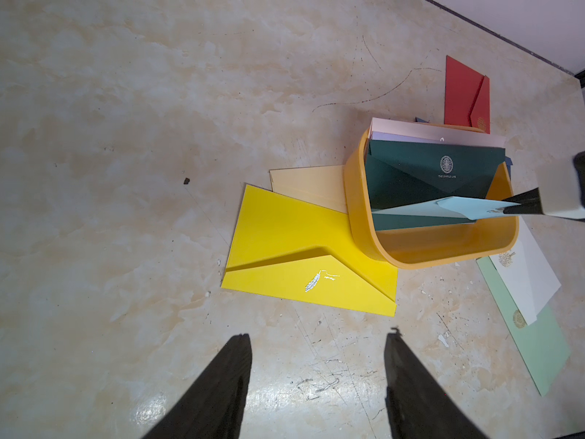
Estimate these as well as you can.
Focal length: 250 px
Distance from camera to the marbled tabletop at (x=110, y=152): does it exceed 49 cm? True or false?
False.

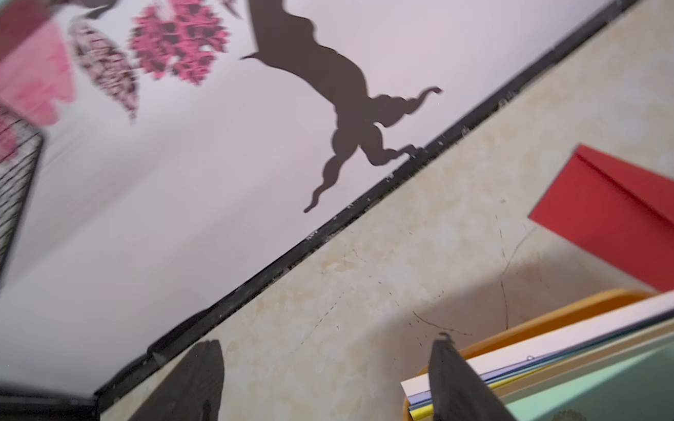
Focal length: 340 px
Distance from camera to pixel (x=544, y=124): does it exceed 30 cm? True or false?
True.

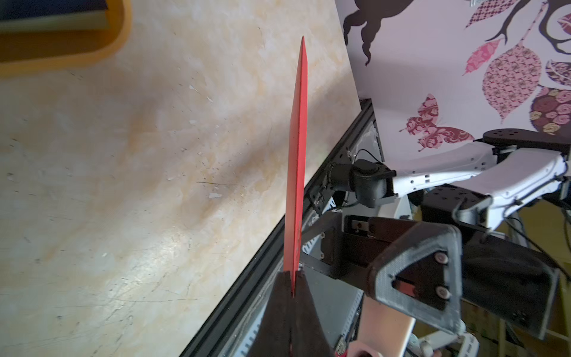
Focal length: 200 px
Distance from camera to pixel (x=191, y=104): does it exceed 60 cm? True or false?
False.

